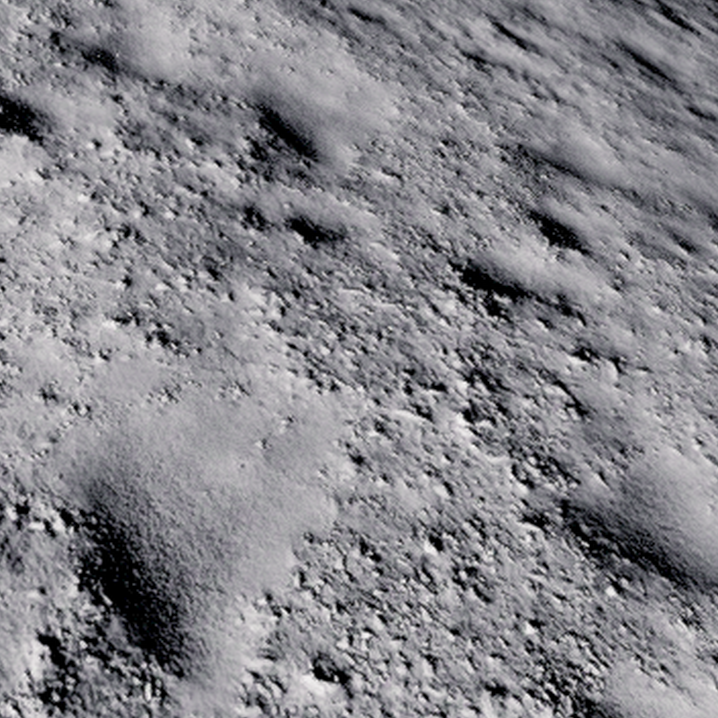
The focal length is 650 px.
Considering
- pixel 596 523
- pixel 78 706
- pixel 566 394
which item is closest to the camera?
pixel 78 706

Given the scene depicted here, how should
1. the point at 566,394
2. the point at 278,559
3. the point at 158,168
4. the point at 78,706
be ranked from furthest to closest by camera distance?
the point at 158,168 > the point at 566,394 > the point at 278,559 > the point at 78,706

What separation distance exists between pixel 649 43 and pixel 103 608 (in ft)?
33.5

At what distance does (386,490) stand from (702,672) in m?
1.83

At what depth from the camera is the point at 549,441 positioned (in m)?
3.78

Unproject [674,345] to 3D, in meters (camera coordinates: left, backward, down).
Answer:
(-2.32, -4.55, -0.09)

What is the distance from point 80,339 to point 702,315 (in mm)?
4335

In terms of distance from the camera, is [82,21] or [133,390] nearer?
[133,390]

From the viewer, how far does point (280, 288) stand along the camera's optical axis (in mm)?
4507

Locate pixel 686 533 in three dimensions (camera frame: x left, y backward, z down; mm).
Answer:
(-1857, -3374, 989)

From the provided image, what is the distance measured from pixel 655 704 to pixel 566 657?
461mm

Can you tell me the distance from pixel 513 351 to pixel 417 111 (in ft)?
10.6

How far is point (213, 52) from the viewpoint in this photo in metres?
6.71

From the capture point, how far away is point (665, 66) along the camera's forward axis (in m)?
9.05

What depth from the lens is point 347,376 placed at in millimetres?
4013

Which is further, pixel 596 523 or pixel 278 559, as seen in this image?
pixel 596 523

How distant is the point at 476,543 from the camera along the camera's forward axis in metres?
3.25

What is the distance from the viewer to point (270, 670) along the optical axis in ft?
8.98

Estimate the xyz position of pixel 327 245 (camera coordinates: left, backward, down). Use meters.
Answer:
(0.19, -4.90, -0.77)

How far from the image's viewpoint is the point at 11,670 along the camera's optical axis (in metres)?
2.72

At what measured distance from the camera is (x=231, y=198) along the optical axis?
16.9 ft

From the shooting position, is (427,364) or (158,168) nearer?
(427,364)

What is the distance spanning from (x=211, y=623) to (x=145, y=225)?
2.88 meters
